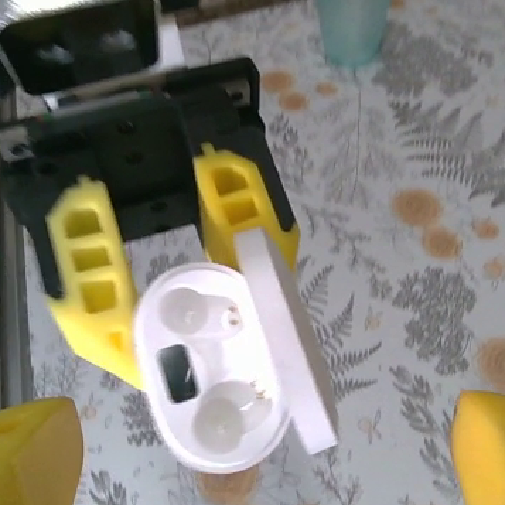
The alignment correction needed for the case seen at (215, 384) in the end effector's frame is 0.5 inches left and 1.4 inches down.
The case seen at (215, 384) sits 6.0 inches from the camera.
